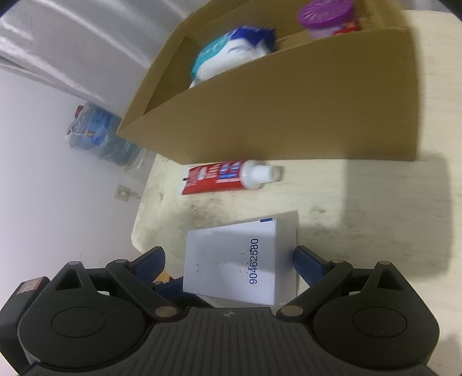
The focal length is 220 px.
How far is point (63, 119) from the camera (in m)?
0.779
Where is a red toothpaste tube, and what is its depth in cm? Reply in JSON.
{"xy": [227, 177], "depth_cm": 20.9}
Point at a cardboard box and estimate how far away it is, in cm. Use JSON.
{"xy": [288, 115], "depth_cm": 13.0}
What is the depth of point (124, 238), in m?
1.227
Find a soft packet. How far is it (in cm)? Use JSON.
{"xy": [231, 55], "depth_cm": 22.1}
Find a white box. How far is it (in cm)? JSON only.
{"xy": [242, 260], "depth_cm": 12.5}
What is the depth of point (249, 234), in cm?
12.9
